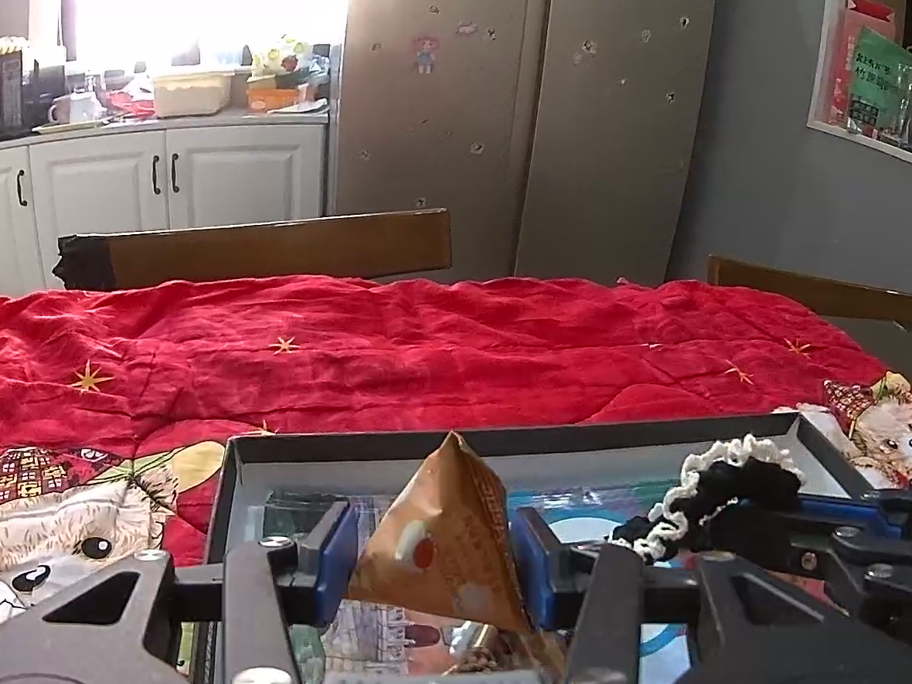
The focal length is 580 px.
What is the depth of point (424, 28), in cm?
105.9
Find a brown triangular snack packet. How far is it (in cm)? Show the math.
Location: (437, 556)
Edges: (437, 615), (471, 450)
Apparent size = √((471 - 437)² + (615 - 450)²) = 168 px
Actual size ≈ 4.0 cm
Depth = focal length · actual size / apparent size = 580 · 4.0 / 168 = 13.8 cm
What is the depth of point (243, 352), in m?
0.358
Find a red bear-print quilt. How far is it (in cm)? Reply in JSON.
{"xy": [8, 447], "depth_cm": 25.3}
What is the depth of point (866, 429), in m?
0.350
